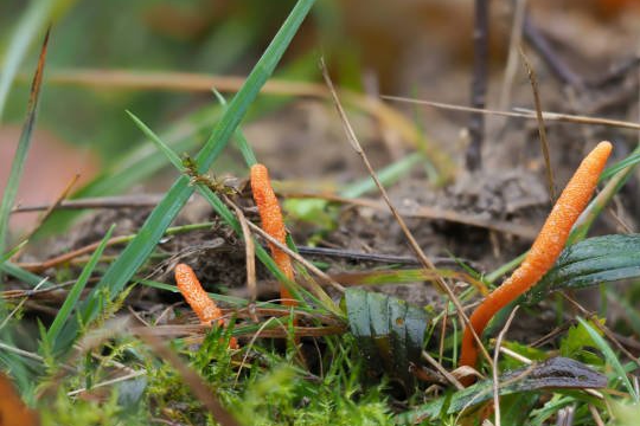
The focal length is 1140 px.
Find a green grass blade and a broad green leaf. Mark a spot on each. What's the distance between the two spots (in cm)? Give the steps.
Green grass blade: pixel (77, 290), depth: about 17.7 cm
Broad green leaf: pixel (511, 385), depth: about 17.2 cm
Gap in the image plane: about 6.8 cm
Depth gap = 17.7 - 17.2 = 0.5 cm
Distance = sqrt(gap in the image plane^2 + depth gap^2) = sqrt(6.8^2 + 0.5^2) = 6.8 cm
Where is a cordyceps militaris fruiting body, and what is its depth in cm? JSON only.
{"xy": [539, 247], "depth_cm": 16.7}
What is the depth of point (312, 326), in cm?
18.4
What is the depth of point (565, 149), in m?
0.24
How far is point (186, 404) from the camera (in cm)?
17.0
